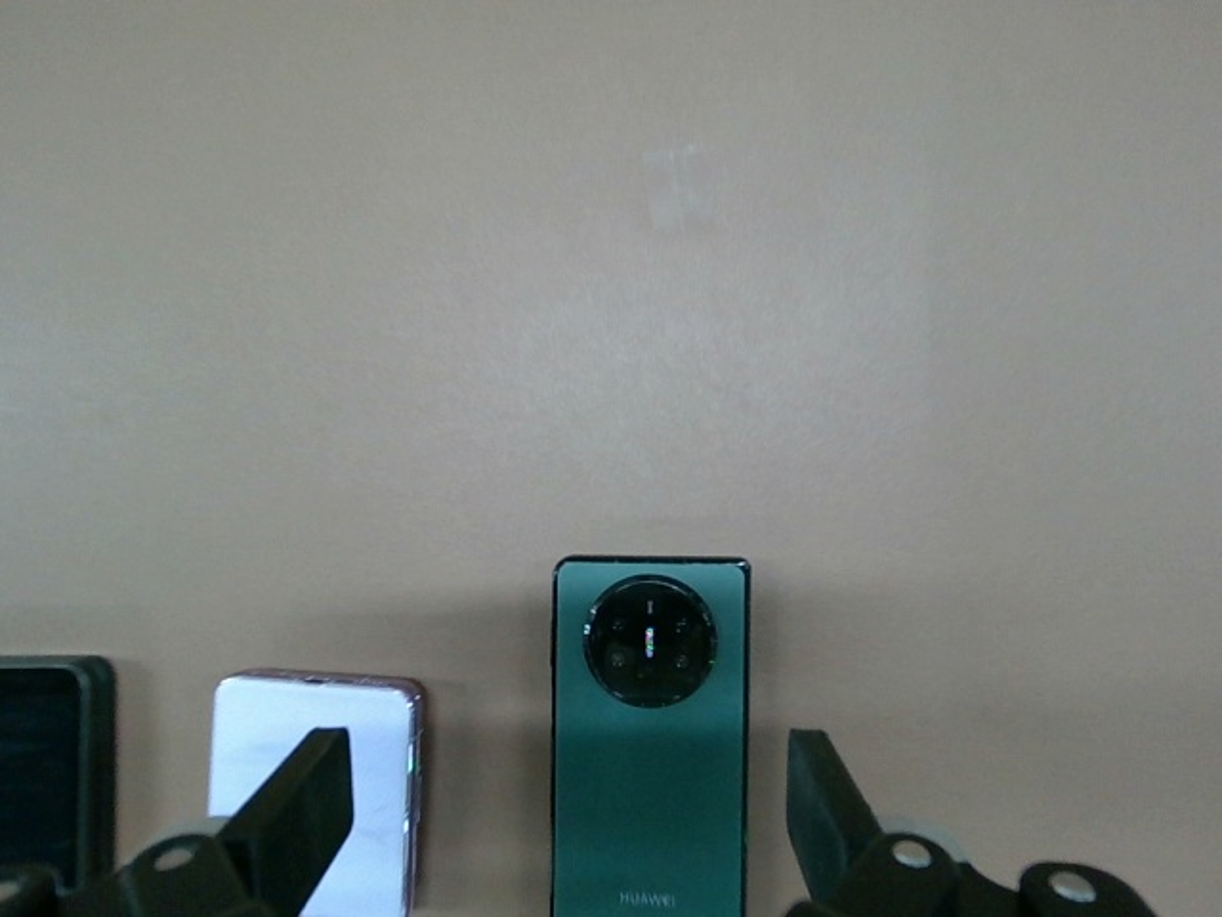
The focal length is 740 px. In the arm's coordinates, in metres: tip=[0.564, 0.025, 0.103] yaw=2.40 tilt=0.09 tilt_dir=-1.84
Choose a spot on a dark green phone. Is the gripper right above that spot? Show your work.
Dark green phone: pixel (646, 629)
Where the gripper would land: (597, 648)
Gap right in the image ≈ 0.017 m
Gap up in the image ≈ 0.007 m
Image right, in the arm's axes = (cos(yaw), sin(yaw)) = (cos(2.40), sin(2.40)) = (-0.737, 0.675)
Image up, in the arm's axes = (-sin(yaw), cos(yaw)) = (-0.675, -0.737)
Move = gap right * image right + gap up * image up = 0.017 * (-0.737, 0.675) + 0.007 * (-0.675, -0.737) = (-0.017, 0.006) m
Goal = tip + move = (0.564, 0.025) + (-0.017, 0.006) = (0.547, 0.031) m
Distance to move = sqrt((-0.017)^2 + 0.006^2) = 0.018 m
Lined up (within 0.02 m)? 0.018 < 0.02, so yes
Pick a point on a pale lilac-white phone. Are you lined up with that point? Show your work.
Pale lilac-white phone: pixel (264, 707)
Where the gripper would land: (597, 648)
Gap right in the image ≈ -0.121 m
Gap up in the image ≈ -0.023 m
Image right, in the arm's axes = (cos(yaw), sin(yaw)) = (cos(2.40), sin(2.40)) = (-0.737, 0.675)
Image up, in the arm's axes = (-sin(yaw), cos(yaw)) = (-0.675, -0.737)
Move = gap right * image right + gap up * image up = -0.121 * (-0.737, 0.675) + (-0.023) * (-0.675, -0.737) = (0.105, -0.065) m
Goal = tip + move = (0.564, 0.025) + (0.105, -0.065) = (0.669, -0.040) m
Distance to move = sqrt(0.105^2 + (-0.065)^2) = 0.123 m
Lined up (within 0.02 m)? 0.123 >= 0.02, so no
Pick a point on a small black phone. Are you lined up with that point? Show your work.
Small black phone: pixel (58, 698)
Where the gripper would land: (597, 648)
Gap right in the image ≈ -0.198 m
Gap up in the image ≈ -0.019 m
Image right, in the arm's axes = (cos(yaw), sin(yaw)) = (cos(2.40), sin(2.40)) = (-0.737, 0.675)
Image up, in the arm's axes = (-sin(yaw), cos(yaw)) = (-0.675, -0.737)
Move = gap right * image right + gap up * image up = -0.198 * (-0.737, 0.675) + (-0.019) * (-0.675, -0.737) = (0.159, -0.120) m
Goal = tip + move = (0.564, 0.025) + (0.159, -0.120) = (0.723, -0.095) m
Distance to move = sqrt(0.159^2 + (-0.120)^2) = 0.199 m
Lined up (within 0.02 m)? 0.199 >= 0.02, so no
